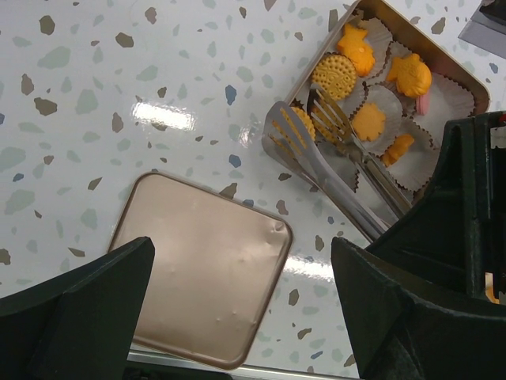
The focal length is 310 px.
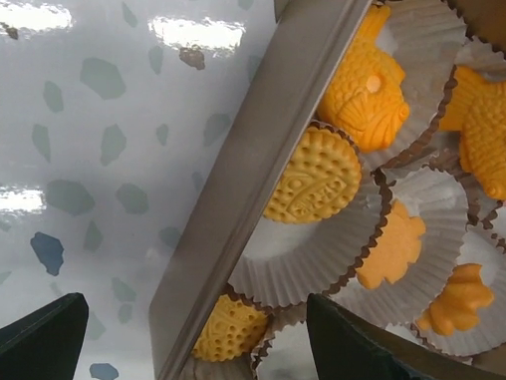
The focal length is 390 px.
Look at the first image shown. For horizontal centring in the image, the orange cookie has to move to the left.
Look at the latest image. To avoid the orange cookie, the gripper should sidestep left.
